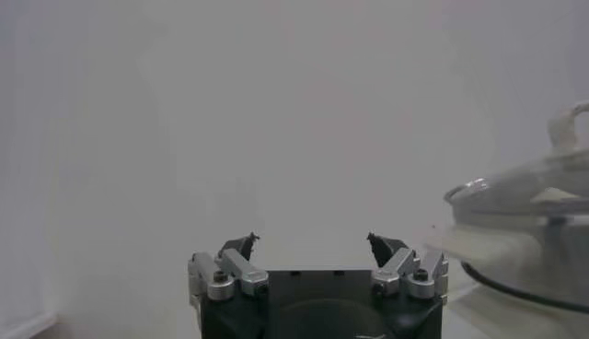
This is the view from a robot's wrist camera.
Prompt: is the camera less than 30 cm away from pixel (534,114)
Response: nope

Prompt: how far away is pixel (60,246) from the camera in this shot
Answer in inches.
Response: It's about 19.6 in away.

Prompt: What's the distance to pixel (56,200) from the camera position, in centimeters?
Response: About 49.4 cm.

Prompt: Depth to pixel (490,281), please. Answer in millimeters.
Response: I'd estimate 254 mm.

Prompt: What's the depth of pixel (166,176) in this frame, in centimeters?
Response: Roughly 51.5 cm.

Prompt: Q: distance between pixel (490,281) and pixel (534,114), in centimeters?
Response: Close to 51.0 cm.

